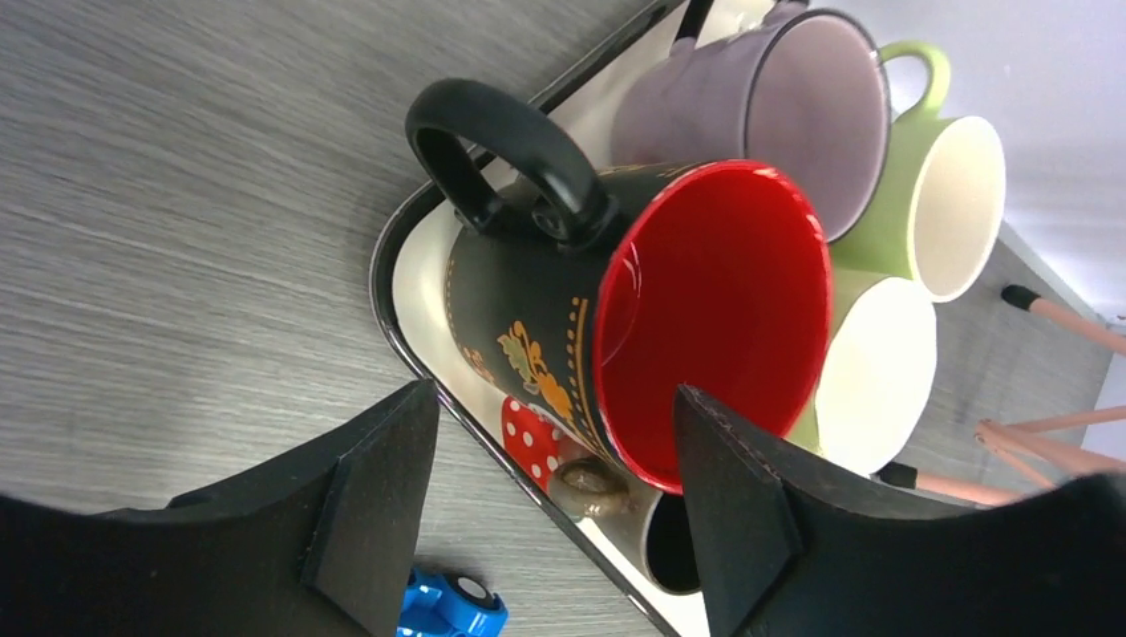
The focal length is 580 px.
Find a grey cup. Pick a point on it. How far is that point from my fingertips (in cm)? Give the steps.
Where the fingertips would meet: at (550, 391), depth ≈ 14.9 cm
Grey cup: at (772, 96), depth ≈ 27.6 cm
Ahead = object depth − fingertip depth = 27.6 − 14.9 = 12.7 cm
Right of the fingertips ≈ 10.4 cm
Down from the fingertips ≈ -12.7 cm
Straight-line distance = √(ahead² + right² + down²) = √(12.7² + 10.4² + (-12.7)²) = 20.8 cm
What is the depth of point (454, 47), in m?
0.228
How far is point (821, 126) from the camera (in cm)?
26.3
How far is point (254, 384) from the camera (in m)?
0.213
